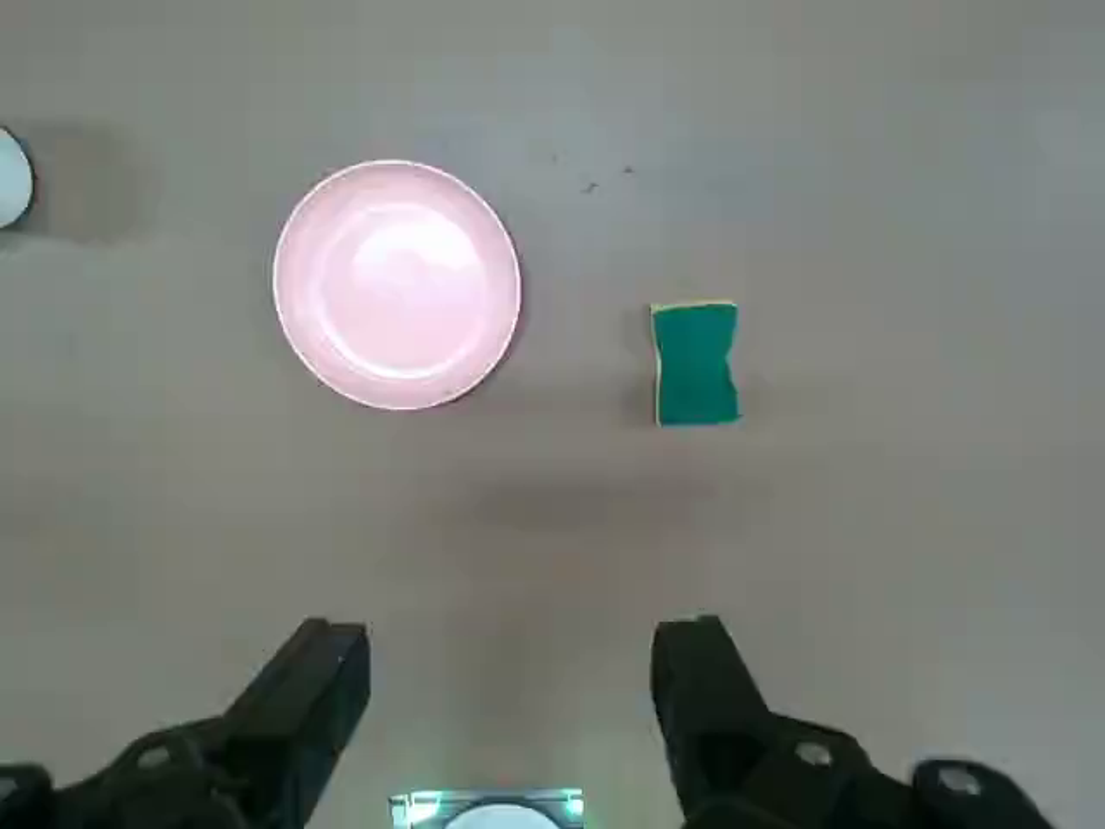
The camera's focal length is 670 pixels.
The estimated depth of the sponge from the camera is 563 millimeters.
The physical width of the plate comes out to 200 millimeters.
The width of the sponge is 64 millimeters.
